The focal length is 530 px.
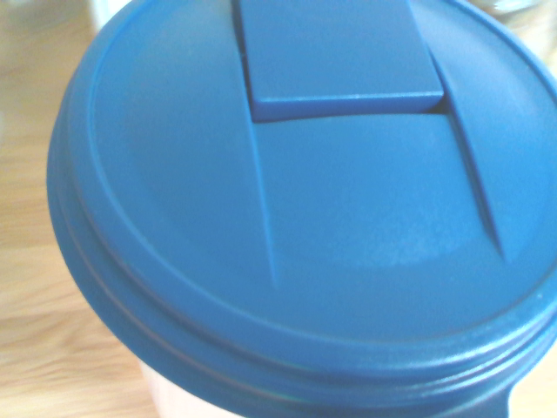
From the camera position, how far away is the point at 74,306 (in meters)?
0.35

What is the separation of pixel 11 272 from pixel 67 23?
0.740 ft

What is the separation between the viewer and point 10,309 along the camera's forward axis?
34.1 centimetres

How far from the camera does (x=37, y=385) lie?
0.32 meters

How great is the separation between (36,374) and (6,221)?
4.30 inches

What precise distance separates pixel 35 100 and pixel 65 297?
165mm

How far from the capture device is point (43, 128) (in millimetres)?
405

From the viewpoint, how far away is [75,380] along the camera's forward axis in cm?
32.8

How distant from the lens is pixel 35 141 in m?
0.40

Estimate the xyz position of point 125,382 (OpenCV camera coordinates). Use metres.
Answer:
(-0.096, 0.112, 0.333)

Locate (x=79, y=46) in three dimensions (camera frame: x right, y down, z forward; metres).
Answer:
(-0.167, -0.132, 0.446)

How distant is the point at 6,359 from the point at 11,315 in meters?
0.03

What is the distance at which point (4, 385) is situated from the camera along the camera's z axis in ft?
1.05

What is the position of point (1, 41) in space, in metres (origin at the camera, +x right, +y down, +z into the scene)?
(-0.228, -0.133, 0.436)

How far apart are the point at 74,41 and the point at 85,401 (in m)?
0.29

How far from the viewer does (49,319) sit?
0.34m

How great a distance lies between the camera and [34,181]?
1.261ft
